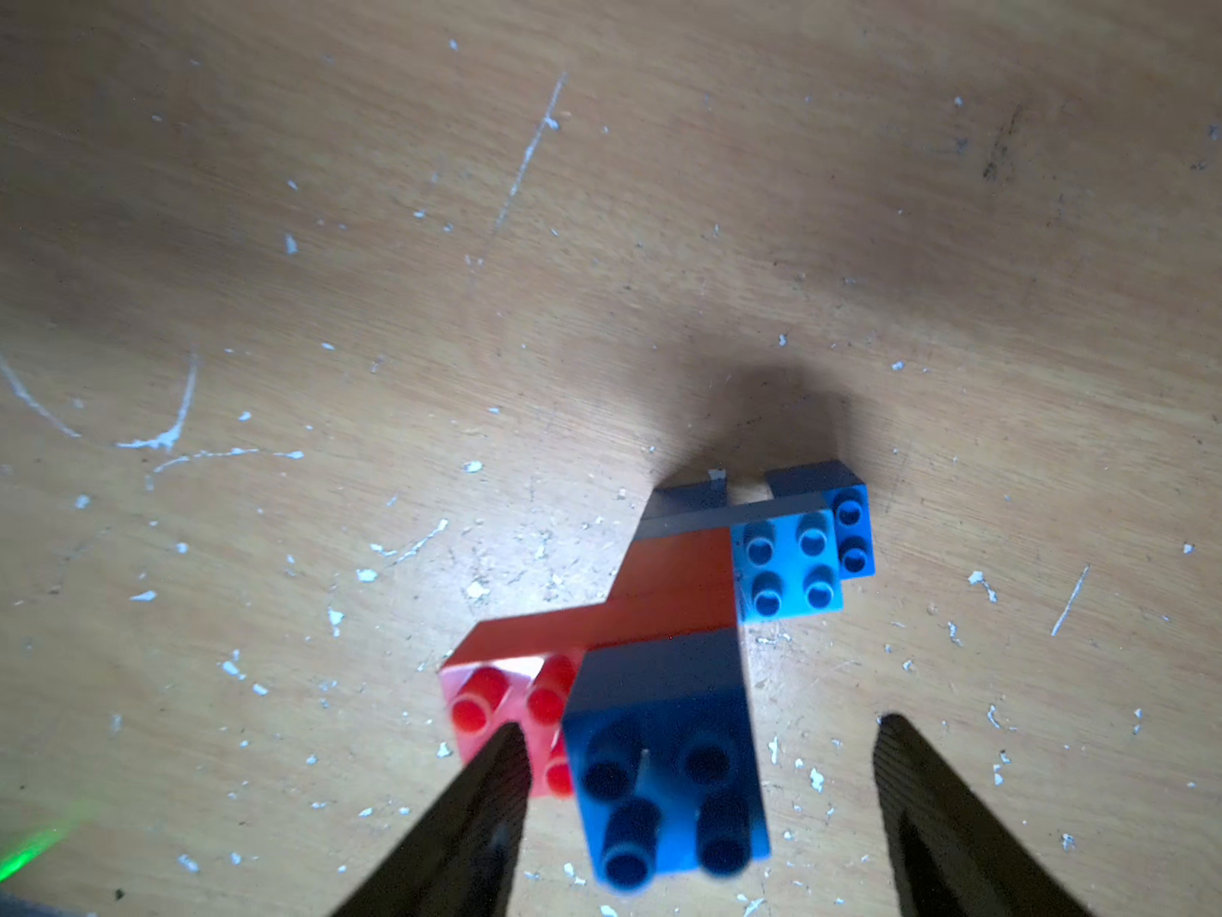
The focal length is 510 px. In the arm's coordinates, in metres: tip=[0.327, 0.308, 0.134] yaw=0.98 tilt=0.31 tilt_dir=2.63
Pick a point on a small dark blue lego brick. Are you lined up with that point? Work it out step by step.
Small dark blue lego brick: pixel (657, 724)
Spot straight below the gripper: (700, 534)
Offset right in the image ≈ -0.005 m
Offset up in the image ≈ 0.015 m (measured parallel to the ground, though from here the point appears below the landing spot)
Image right, in the arm's axes = (cos(yaw), sin(yaw)) = (cos(0.98), sin(0.98)) = (0.557, 0.830)
Image up, in the arm's axes = (-sin(yaw), cos(yaw)) = (-0.830, 0.557)
Move = offset right * image right + offset up * image up = -0.005 * (0.557, 0.830) + 0.015 * (-0.830, 0.557) = (-0.015, 0.004) m
New position = tip + move = (0.327, 0.308) + (-0.015, 0.004) = (0.312, 0.312) m
Distance to move = sqrt((-0.015)^2 + 0.004^2) = 0.016 m
Lined up (within 0.02 m)? 0.016 < 0.02, so yes
